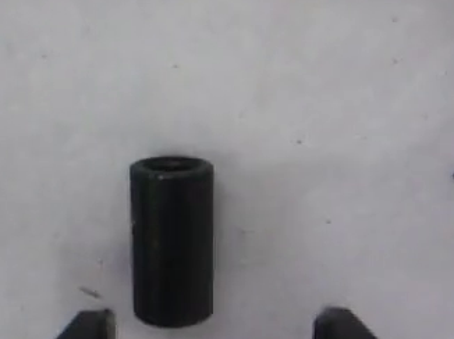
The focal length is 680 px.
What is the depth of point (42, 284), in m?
0.16
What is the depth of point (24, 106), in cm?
15.0
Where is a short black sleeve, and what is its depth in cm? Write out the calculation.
Pixel: (171, 241)
Opposite edges: (171, 156), (171, 328)
Size in the image = 328 - 156 = 172 px
True size ~ 3.8 cm
Depth = focal length * true size / size in the image = 680 * 3.8 / 172 = 15.0 cm
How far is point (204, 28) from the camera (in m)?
0.15
